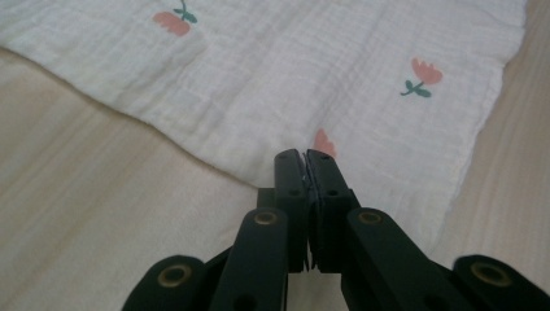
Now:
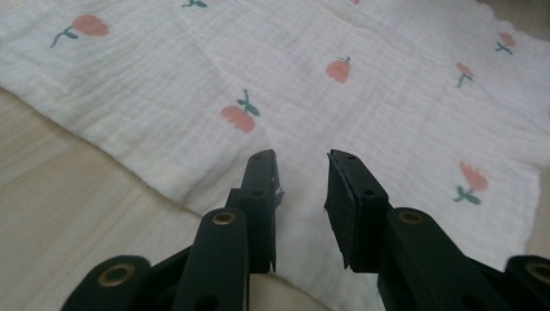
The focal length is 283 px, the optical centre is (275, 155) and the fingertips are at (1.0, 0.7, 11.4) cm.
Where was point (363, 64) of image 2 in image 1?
out of view
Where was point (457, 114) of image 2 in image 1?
[413, 12]
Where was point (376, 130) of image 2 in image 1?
[324, 27]
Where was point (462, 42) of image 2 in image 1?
out of view
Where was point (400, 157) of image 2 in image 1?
[349, 49]
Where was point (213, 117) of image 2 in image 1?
[145, 22]
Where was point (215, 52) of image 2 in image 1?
out of view
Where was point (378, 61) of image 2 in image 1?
out of view
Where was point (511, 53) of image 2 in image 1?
out of view
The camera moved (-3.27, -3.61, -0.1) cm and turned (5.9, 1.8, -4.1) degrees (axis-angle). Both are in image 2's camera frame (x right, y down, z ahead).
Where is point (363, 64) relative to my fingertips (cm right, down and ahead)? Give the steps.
Match in image 1: out of view, so can't triangulate
Estimated depth ≈ 18.3 cm
Right of the camera ≈ 5.8 cm
Down from the camera ≈ -6.0 cm
From the fingertips = (right, down, depth) - fingertips = (5.8, -6.0, 18.3) - (1.0, 0.7, 11.4) = (4.8, -6.7, 6.9) cm
Would closing now pinch that exact spot? no
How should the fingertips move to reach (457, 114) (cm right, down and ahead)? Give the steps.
Match in image 1: (413, 12)
Lens distortion: small
Corrected for the turn = (413, 12) rotated by (-5.9, -1.8, 4.1) degrees = (405, 58)
Disparity in y = 58 - 114 = -56 px
Pixels from centre = 58 - 155 = -97 px
Depth = (focal length · move down - pixels from centre · move ahead) / disparity = (283 · (-3.61) - (-97) · (-0.1)) / (-56) = (-1021.63 - 9.7) / (-56) = -1031.33 / (-56) = 18.4 cm
Right of the camera ≈ 12.0 cm
Down from the camera ≈ -2.7 cm
From the fingertips = (right, down, depth) - fingertips = (12.0, -2.7, 18.4) - (1.0, 0.7, 11.4) = (11.0, -3.4, 7.0) cm
Would closing now pinch that exact spot? no
